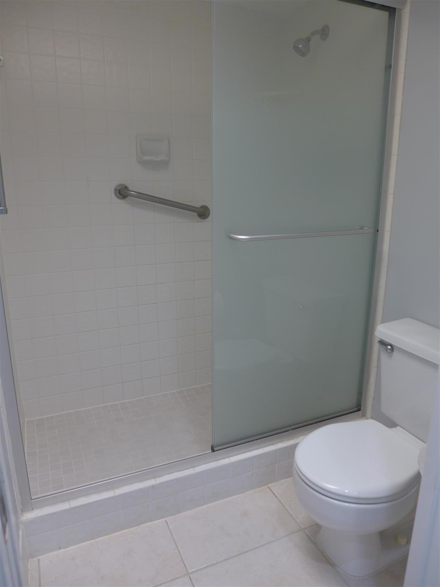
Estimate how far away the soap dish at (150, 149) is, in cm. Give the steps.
Opposite edges: (136, 149), (169, 149)
Actual size ≈ 17.0 cm
Apparent size = 169 − 136 = 33 px
Focal length ≈ 410 px
Distance = focal length × actual size ÷ apparent size = 410 × 17.0 ÷ 33 = 211.2 cm
